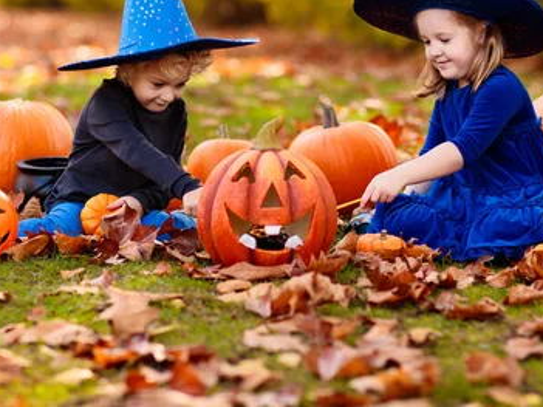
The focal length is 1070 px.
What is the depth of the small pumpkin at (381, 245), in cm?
424.6
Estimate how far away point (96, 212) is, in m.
4.65
